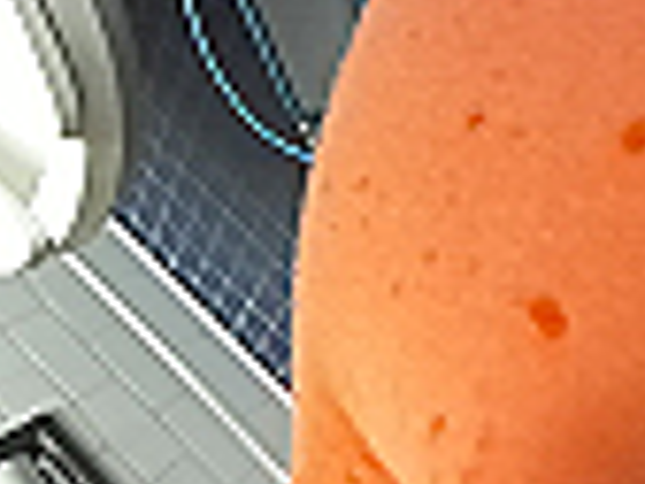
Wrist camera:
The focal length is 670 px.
Range to the dark tiled floor at pixel (x=211, y=242), in meters? No need to be exact.
about 1.03 meters
Checking: how far is the spot at (x=203, y=103) from my camera right now, in meters? No need to be exact.
about 0.93 meters
what depth is the spot at (x=149, y=472) at
[meters] No need to be exact.
about 0.93 meters
Please identify which of the spot at (x=157, y=80) and the spot at (x=72, y=49) is nearest the camera.
the spot at (x=72, y=49)
How far away does the spot at (x=180, y=96) sit from the point where this was shot, in meters? No need to be exact.
about 0.95 meters
